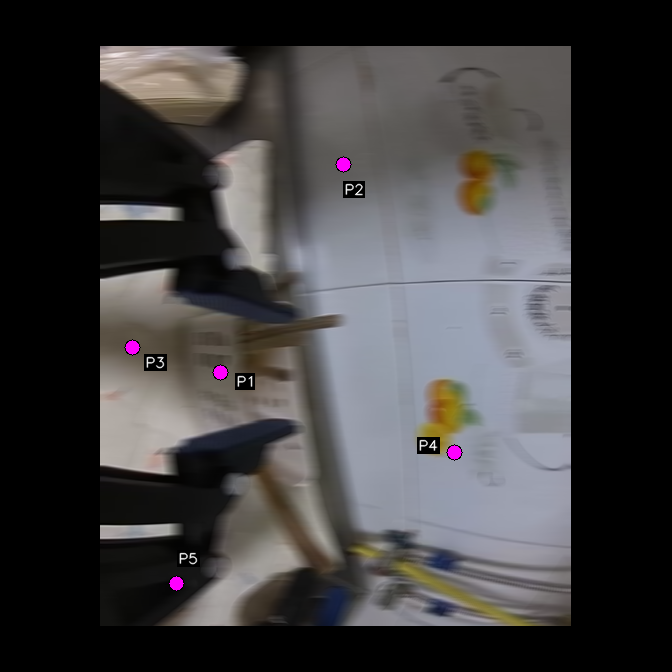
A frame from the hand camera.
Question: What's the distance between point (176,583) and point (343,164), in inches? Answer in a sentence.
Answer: I'd say 14.0 in.

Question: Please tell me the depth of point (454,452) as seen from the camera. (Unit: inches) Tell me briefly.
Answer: Maybe 11.4 in.

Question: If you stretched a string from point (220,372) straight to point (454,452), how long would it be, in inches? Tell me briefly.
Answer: About 10.5 in, straight-line.

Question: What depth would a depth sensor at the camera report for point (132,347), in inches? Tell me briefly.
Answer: Depth: 10.7 in.

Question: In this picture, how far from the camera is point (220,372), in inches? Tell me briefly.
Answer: 10.4 in.

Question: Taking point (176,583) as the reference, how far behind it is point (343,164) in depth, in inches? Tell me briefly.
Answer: Roughly 9.4 in.

